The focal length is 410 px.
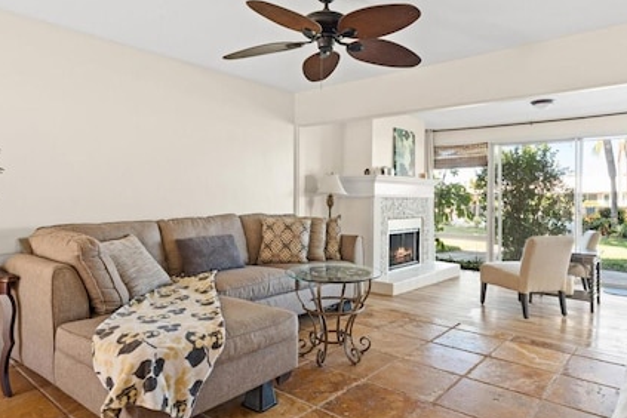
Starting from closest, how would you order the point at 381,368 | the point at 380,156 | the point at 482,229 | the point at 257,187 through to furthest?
the point at 381,368 < the point at 257,187 < the point at 380,156 < the point at 482,229

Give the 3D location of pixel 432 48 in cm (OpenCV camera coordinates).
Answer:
(101, -137, 349)

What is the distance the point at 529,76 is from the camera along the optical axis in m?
3.37

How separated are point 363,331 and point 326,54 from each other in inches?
89.6

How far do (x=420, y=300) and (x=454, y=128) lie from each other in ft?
11.7

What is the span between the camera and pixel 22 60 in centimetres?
303

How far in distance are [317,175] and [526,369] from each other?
3.47 metres

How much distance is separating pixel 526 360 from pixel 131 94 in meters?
3.80

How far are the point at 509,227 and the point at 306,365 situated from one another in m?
4.99

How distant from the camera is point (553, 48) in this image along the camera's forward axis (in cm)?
326

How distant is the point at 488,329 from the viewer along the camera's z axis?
3599mm

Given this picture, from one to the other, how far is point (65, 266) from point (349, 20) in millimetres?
2057

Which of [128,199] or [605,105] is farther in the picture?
[605,105]

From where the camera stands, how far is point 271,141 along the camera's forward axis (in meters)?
4.92

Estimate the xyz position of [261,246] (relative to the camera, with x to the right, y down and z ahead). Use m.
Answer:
(-0.52, 0.39, 4.24)

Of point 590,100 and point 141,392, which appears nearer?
point 141,392

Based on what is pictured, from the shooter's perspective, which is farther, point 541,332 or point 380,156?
point 380,156

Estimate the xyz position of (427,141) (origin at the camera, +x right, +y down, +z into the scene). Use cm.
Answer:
(203, -119, 728)

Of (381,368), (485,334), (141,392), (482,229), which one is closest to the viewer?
(141,392)

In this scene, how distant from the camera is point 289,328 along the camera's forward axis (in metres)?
2.41

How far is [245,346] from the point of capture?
2.13 m

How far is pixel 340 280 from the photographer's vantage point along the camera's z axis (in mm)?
2843

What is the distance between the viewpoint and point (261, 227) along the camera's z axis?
14.4ft
